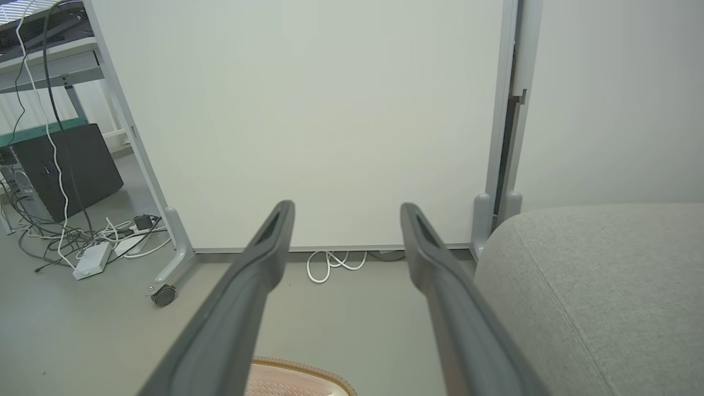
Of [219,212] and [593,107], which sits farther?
[219,212]

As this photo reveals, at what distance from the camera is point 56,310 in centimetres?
84.3

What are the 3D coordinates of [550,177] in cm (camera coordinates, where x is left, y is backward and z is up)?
(-52.1, -68.4, 4.9)

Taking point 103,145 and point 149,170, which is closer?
point 149,170

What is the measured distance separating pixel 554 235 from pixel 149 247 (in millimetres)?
1388

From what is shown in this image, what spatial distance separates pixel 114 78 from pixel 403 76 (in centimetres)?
76.6

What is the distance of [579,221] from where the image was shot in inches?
14.94

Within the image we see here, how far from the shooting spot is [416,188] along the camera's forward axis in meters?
0.74

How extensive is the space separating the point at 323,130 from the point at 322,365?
0.56 meters

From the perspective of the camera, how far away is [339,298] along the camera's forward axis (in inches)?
30.27

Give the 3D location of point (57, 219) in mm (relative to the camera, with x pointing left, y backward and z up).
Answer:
(1597, -1392, -126)

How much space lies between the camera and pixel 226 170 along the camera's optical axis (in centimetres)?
78.9

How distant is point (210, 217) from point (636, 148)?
1.19 meters

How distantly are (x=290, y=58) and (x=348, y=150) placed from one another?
0.26 m

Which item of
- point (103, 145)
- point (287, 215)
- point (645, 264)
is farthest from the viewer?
point (103, 145)

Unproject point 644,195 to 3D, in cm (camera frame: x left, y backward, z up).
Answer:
(-76.8, -66.1, 0.3)

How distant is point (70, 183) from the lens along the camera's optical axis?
1.48 m

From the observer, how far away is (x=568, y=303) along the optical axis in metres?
0.28

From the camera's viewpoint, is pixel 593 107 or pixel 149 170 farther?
pixel 149 170

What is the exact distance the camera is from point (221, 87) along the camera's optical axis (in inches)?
26.88

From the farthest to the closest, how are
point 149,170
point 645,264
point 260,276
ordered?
point 149,170, point 645,264, point 260,276

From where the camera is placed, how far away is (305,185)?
0.78 m

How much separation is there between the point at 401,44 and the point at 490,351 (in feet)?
2.17
